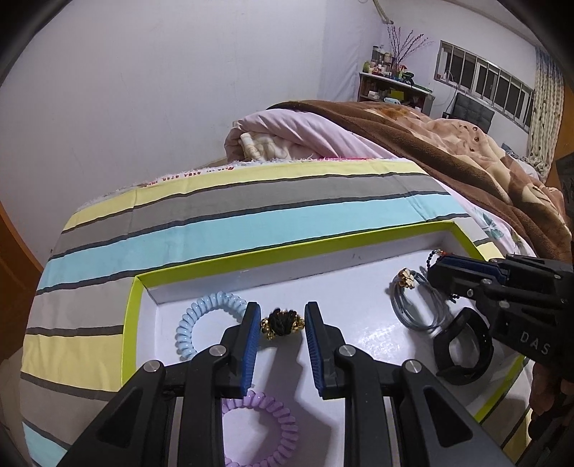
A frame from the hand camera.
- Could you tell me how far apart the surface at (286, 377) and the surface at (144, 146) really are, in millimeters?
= 1141
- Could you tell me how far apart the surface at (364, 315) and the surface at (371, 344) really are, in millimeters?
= 22
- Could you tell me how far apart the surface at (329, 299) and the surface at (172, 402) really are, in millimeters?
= 119
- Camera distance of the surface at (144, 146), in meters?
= 0.821
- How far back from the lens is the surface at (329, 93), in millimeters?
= 1509
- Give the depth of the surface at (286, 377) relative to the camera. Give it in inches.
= 4.5
